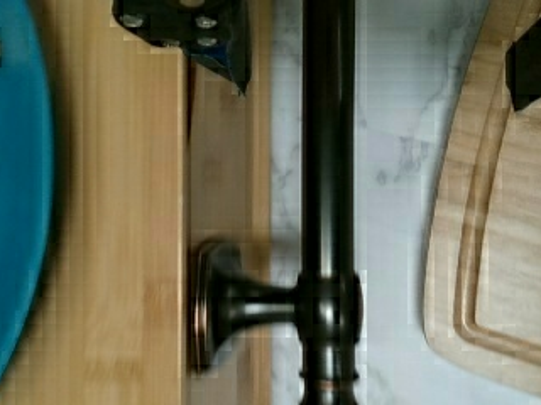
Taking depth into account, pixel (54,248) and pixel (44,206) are 28mm apart.
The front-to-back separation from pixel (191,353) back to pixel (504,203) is 66mm.
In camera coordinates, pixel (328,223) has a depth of 208mm.
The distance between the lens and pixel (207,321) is 196mm.
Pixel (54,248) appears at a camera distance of 187mm.
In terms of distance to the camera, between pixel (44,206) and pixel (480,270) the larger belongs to pixel (480,270).
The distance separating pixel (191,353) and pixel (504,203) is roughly 168mm.
